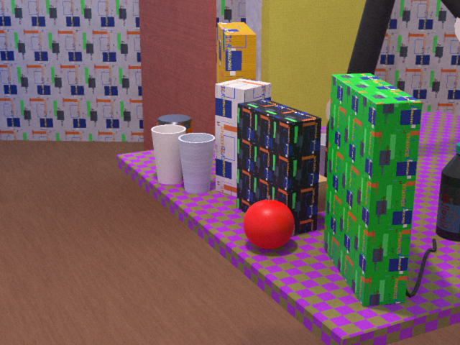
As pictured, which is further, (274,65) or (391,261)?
(274,65)

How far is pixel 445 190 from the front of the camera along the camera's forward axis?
3.875 ft

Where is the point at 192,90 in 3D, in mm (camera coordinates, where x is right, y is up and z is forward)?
(-168, 364, 3276)

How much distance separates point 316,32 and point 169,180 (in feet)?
6.049

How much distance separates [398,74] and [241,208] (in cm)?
337.0

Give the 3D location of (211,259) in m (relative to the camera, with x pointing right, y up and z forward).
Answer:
(-0.076, -0.357, 3.026)

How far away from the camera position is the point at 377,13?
4.587 feet

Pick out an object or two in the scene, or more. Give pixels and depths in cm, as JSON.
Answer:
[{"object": "cup", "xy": [197, 161], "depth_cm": 137.5}]

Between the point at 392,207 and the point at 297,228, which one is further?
the point at 297,228

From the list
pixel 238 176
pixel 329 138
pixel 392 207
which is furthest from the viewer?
pixel 238 176

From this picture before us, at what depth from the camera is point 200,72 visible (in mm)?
3172

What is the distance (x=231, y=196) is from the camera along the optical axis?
1.389 meters

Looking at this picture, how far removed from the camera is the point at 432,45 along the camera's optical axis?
4.403m

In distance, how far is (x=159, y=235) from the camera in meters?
3.258

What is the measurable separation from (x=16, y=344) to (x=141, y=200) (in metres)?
1.367

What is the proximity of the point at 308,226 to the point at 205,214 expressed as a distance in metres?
0.191

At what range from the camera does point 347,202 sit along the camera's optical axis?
1.030m

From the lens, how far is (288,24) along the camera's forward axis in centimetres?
304.7
